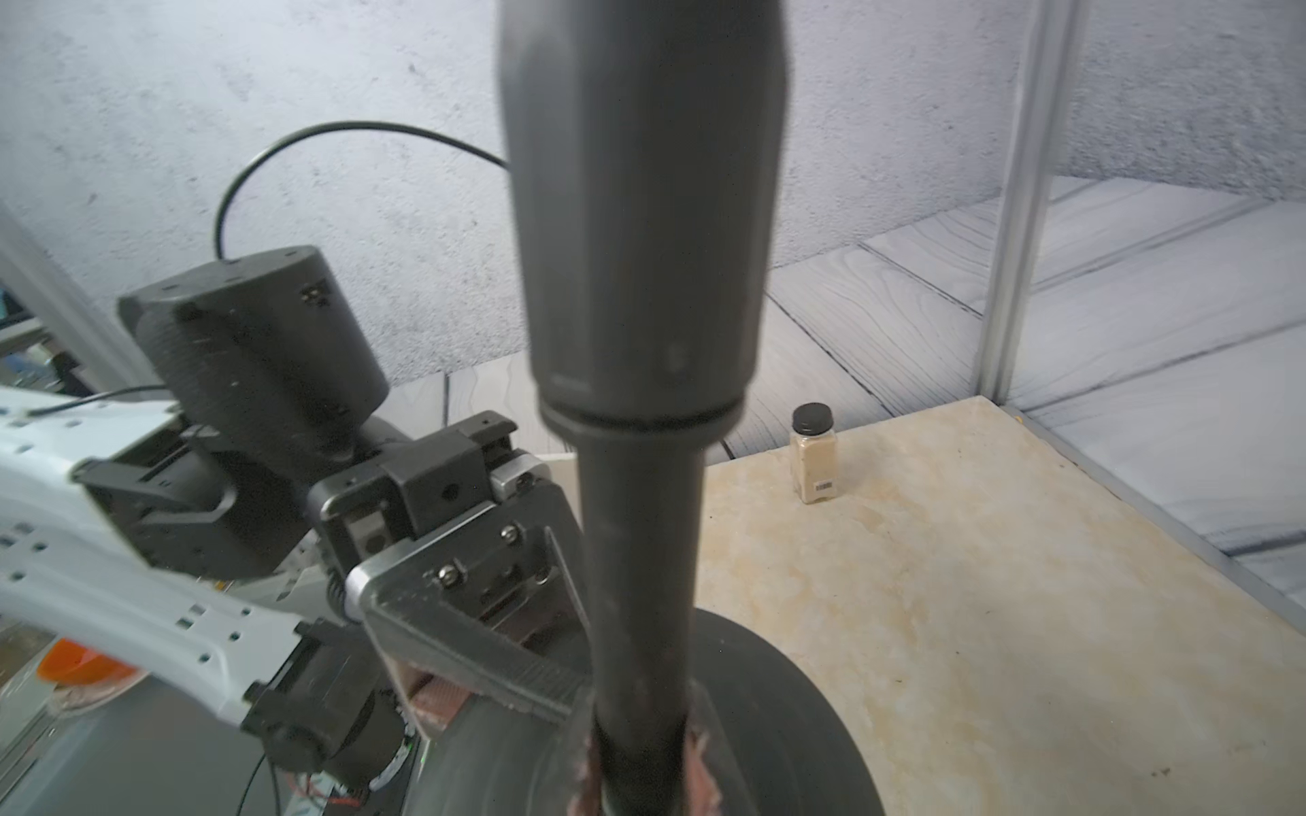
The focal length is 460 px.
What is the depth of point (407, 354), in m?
0.541
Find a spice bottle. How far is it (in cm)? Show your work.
Location: (813, 446)
Opposite edges: (810, 402), (816, 500)
Span in pixels = √((816 - 810)² + (500 - 402)²) = 98 px
Real span ≈ 11.0 cm
Depth = focal length × real span / span in pixels = 460 × 11.0 / 98 = 51.6 cm
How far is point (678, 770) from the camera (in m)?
0.070
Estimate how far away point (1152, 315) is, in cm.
41.9
